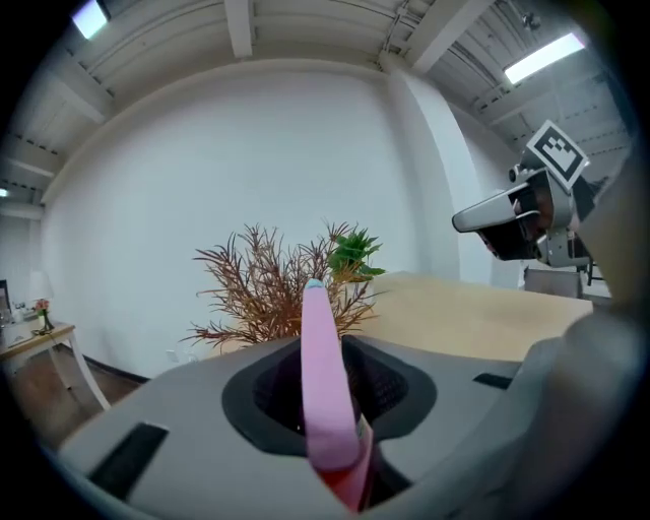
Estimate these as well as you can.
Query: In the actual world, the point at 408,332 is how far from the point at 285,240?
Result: approx 71.7 cm
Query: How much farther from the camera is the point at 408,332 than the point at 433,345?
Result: The point at 408,332 is 7.1 cm farther back.
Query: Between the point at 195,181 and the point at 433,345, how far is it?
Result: Straight line: 127.0 cm.
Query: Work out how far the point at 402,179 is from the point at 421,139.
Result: Around 43.2 cm.
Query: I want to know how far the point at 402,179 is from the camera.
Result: Maybe 102.4 cm.
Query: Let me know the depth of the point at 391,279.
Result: The point at 391,279 sits about 83.6 cm away.
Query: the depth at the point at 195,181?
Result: I'd estimate 68.6 cm.
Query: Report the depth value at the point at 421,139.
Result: Looks like 94.6 cm.
